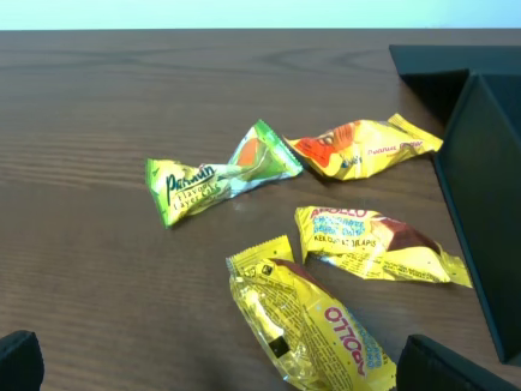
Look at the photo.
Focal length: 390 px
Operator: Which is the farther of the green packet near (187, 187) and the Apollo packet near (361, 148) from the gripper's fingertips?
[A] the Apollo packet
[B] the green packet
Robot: [A]
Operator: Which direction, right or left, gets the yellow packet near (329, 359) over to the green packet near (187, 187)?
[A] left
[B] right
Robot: [A]
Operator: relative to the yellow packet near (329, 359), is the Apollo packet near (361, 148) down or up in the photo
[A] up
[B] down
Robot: [A]
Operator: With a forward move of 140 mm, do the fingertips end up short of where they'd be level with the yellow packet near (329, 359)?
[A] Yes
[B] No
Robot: [B]
